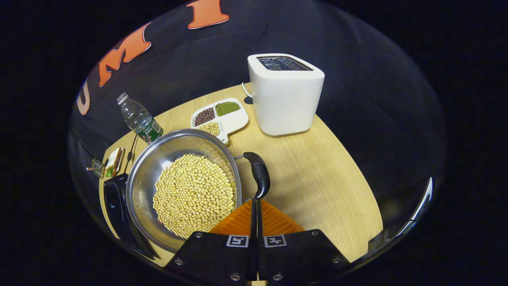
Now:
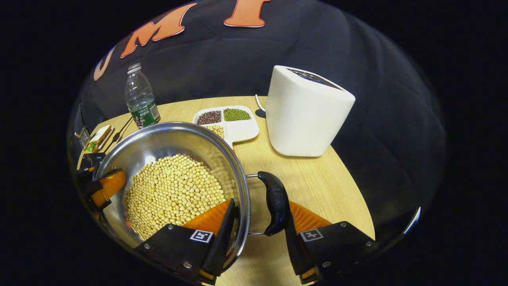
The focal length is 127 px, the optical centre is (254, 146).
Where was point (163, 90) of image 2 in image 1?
[156, 100]
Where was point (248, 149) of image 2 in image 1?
[242, 136]
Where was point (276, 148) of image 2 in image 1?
[264, 131]
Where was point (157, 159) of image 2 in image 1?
[170, 163]
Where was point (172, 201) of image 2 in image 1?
[191, 192]
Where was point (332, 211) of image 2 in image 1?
[325, 182]
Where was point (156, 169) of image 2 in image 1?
[172, 171]
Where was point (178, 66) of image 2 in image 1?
[162, 76]
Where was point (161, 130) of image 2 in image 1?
[165, 140]
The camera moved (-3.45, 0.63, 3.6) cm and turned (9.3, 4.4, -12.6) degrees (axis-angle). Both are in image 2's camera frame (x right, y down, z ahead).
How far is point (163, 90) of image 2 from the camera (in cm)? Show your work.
In image 1: (156, 100)
Lens distortion: too large to triangulate
Depth by eye ≈ 39.6 cm
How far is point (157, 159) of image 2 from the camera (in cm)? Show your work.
In image 1: (170, 163)
Lens distortion: too large to triangulate
Depth by eye ≈ 17.8 cm
